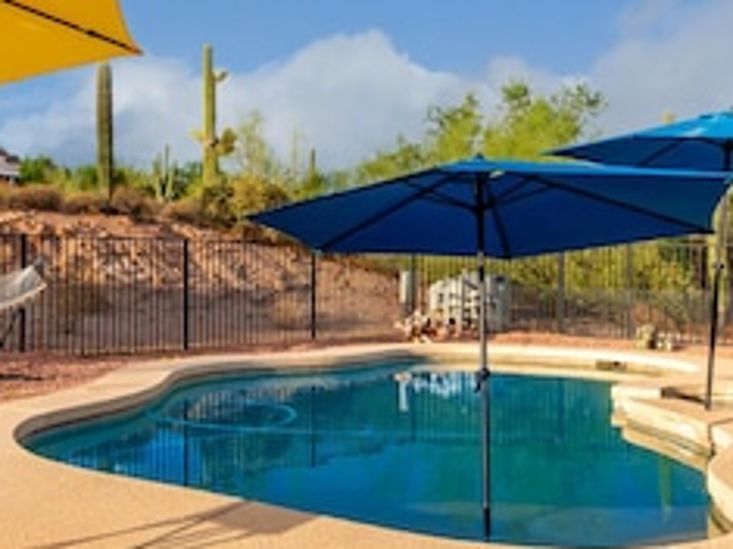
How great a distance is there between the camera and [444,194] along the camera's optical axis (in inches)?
209

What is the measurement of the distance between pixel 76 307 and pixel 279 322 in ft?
11.1

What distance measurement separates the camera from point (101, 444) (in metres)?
6.66

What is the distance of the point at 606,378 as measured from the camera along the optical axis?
10292 mm

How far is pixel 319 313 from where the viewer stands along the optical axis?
1614 cm

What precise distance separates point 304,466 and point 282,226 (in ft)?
6.32

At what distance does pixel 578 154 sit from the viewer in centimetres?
755

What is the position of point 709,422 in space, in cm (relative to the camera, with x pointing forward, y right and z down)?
(681, 213, 96)

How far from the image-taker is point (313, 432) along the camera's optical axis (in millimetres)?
7754

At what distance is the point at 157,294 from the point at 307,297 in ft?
9.29

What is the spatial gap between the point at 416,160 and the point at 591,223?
15.6 m

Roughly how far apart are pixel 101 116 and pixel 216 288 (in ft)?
16.9

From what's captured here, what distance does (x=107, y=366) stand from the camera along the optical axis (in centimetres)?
924

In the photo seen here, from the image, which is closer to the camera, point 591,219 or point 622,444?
point 591,219

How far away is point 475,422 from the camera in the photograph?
8294mm

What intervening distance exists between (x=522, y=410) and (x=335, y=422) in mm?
1765

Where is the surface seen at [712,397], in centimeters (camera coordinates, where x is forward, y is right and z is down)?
(791, 249, 92)

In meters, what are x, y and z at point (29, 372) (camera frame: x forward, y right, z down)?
(8.53, -3.18, 0.94)

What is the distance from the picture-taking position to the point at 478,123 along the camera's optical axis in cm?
2026
